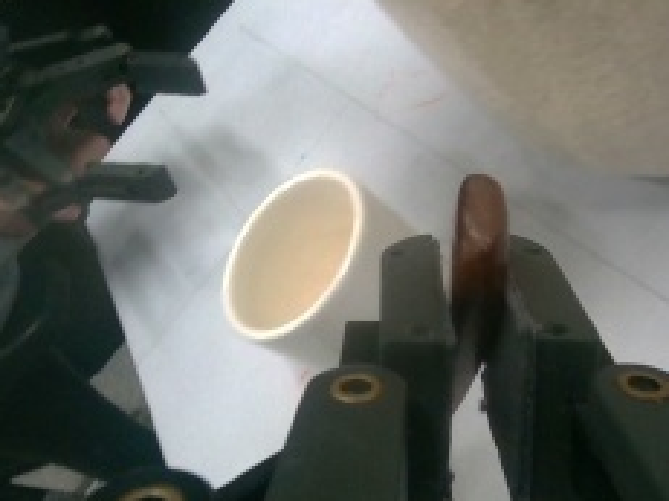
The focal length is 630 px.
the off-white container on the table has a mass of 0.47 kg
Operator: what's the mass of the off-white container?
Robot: 0.47 kg
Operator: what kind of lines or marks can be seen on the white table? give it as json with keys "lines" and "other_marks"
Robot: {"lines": "faint thin straight lines", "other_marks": "a few small reddish marks"}
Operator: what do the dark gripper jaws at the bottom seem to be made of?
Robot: dark plastic, with brass-coloured metal inserts
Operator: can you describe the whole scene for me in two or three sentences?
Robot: a dark gripper in the foreground is holding a brown object above a white tabletop, with an off-white, round-rimmed container nearby. another dark gripper reaches in from the left, with part of a hand showing behind it. there's a beige surface in the top right corner.
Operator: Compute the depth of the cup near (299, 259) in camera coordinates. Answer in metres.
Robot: Around 0.238 meters.
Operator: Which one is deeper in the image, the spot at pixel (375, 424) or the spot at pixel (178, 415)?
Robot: The spot at pixel (178, 415).
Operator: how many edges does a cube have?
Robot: a cube has 12 edges.
